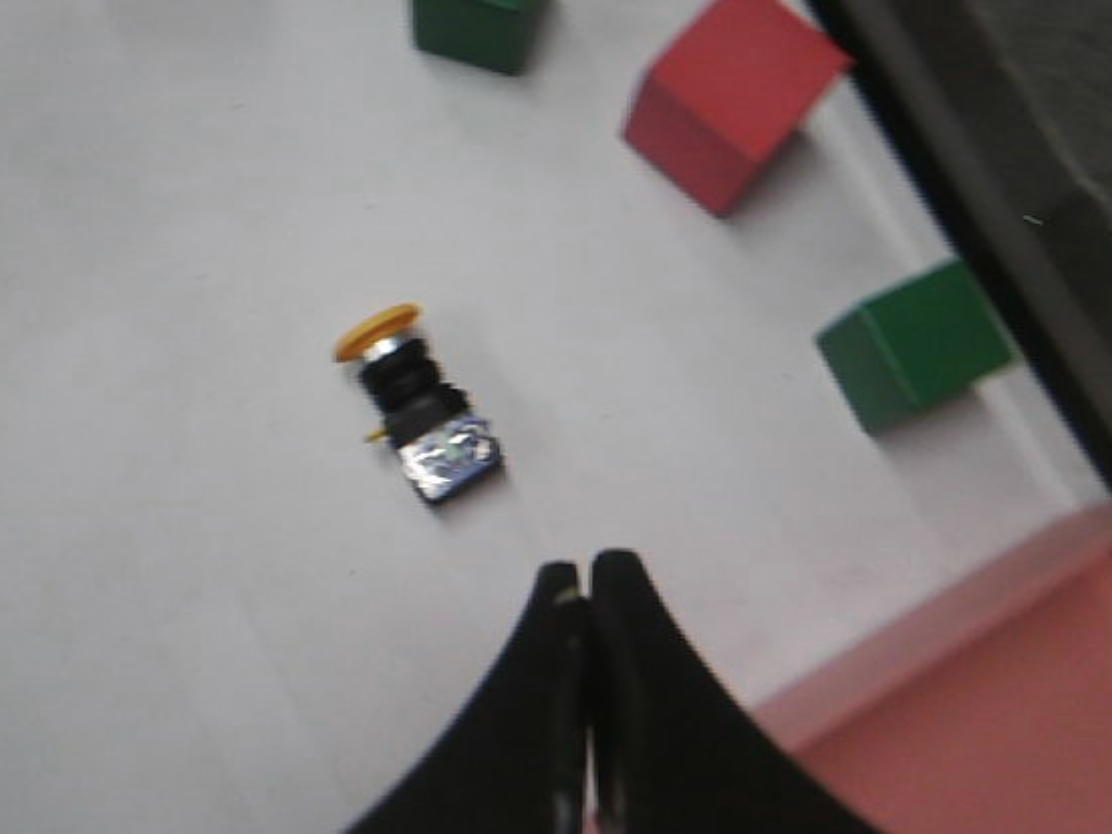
the green cube seen at (913, 345), width
Measure in cm.
To fit around the green cube seen at (913, 345), the fingers should spread 6.4 cm.
